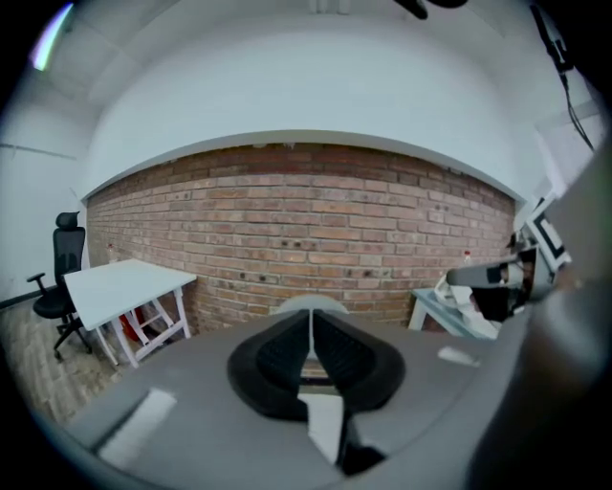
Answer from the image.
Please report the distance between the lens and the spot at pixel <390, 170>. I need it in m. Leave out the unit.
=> 0.578
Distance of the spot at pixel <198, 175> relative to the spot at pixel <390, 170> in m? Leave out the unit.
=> 0.976
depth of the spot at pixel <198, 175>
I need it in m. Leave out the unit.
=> 0.630
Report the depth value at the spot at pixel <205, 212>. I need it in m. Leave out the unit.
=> 0.653
